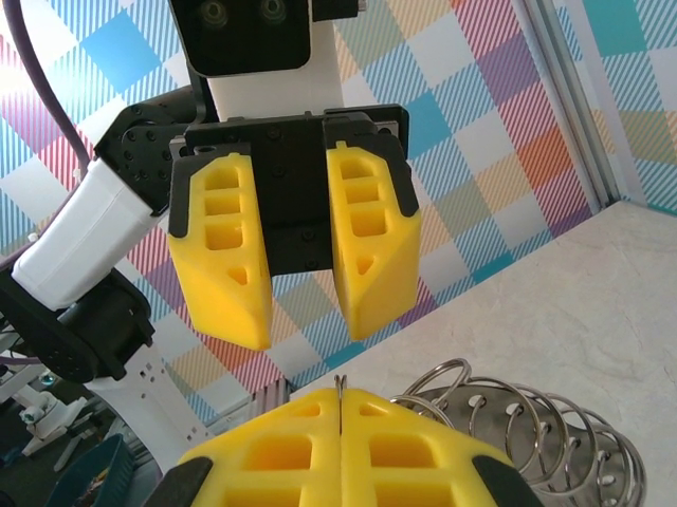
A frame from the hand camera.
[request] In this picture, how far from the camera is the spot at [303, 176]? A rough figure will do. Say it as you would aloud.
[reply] sixteen centimetres
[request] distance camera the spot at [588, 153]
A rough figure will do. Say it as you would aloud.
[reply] seventy-four centimetres
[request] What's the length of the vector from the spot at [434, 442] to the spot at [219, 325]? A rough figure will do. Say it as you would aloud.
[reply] seven centimetres
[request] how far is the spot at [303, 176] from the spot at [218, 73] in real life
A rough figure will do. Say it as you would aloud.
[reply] five centimetres
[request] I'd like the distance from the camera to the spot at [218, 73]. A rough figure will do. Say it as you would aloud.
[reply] fifteen centimetres
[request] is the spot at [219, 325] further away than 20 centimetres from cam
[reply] no
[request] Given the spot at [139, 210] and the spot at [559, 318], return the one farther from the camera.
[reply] the spot at [559, 318]
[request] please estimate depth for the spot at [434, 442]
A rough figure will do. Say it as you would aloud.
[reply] seven centimetres
